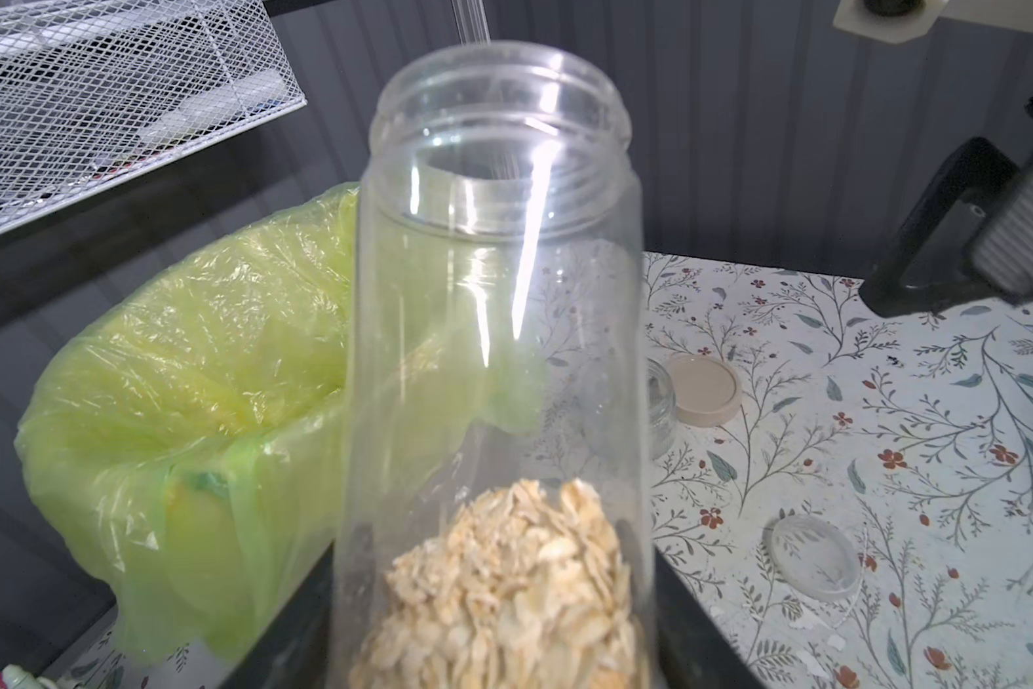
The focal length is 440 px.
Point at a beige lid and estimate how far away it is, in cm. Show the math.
Pixel: (704, 379)
Endpoints: (700, 355), (713, 426)
Apparent size = √((713 - 700)² + (426 - 355)²) = 72 px
Physical size ≈ 7.9 cm
Depth = focal length × physical size / apparent size = 440 × 7.9 / 72 = 48.3 cm
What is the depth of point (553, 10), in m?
0.637
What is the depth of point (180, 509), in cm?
16.7
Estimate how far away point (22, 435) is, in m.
0.203
